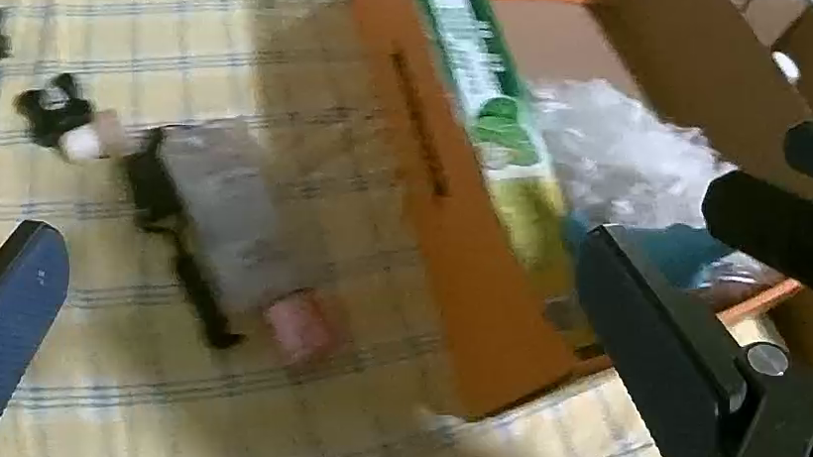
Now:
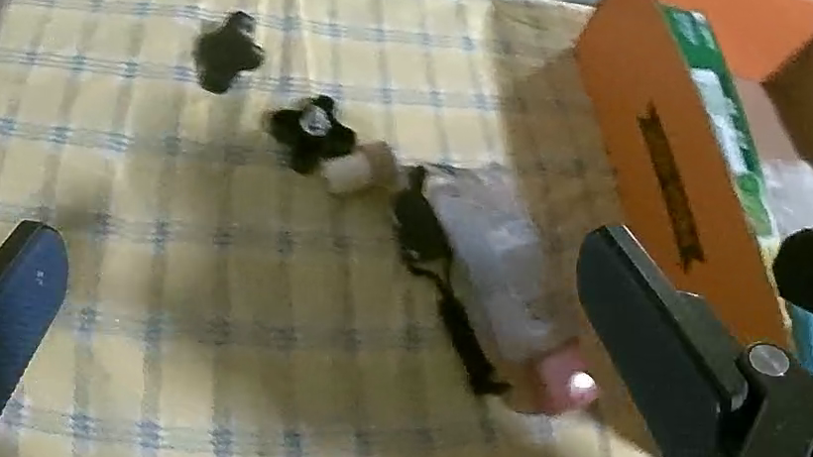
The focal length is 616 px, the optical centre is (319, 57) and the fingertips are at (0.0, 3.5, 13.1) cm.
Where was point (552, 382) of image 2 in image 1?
[282, 329]
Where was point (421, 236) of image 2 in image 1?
[152, 195]
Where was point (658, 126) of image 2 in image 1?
[404, 60]
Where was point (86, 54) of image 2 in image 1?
out of view
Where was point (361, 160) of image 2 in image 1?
[93, 128]
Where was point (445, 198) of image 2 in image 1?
[175, 157]
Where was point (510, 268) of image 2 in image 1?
[227, 218]
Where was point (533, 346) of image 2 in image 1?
[254, 294]
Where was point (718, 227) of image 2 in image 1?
[454, 157]
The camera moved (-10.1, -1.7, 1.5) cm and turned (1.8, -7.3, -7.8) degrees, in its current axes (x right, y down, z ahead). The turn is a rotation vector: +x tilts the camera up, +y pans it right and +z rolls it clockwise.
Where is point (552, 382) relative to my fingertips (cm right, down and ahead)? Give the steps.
Same point in image 1: (282, 329)
Lens distortion: too large to triangulate
Depth ≈ 22.3 cm
Right of the camera ≈ 10.0 cm
Down from the camera ≈ 13.9 cm
From the fingertips = (right, down, depth) - fingertips = (10.0, 13.9, 22.3) - (0.0, 3.5, 13.1) = (10.0, 10.4, 9.2) cm
Between the fingers? no
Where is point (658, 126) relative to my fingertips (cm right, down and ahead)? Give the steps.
Same point in image 1: (404, 60)
Lens distortion: too large to triangulate
Depth ≈ 29.7 cm
Right of the camera ≈ 18.4 cm
Down from the camera ≈ 3.7 cm
From the fingertips = (right, down, depth) - fingertips = (18.4, 3.7, 29.7) - (0.0, 3.5, 13.1) = (18.4, 0.2, 16.6) cm
Between the fingers? no
